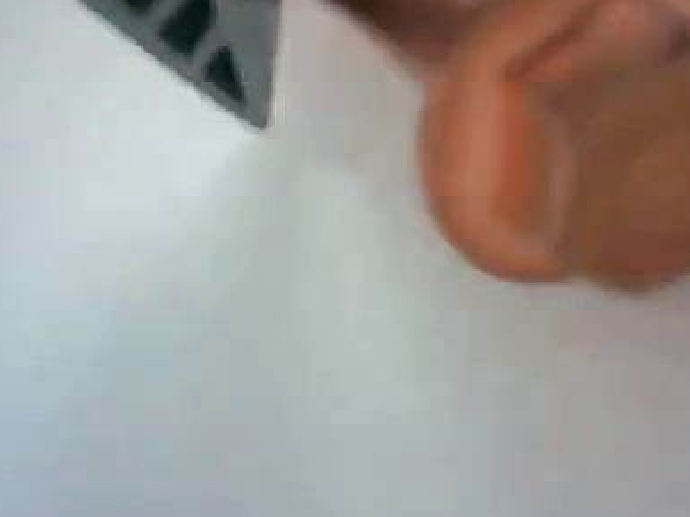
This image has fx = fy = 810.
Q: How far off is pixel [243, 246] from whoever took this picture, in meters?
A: 0.115 meters
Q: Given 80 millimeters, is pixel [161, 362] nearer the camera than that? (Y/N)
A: N
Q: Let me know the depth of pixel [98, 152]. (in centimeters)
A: 10.2 centimeters
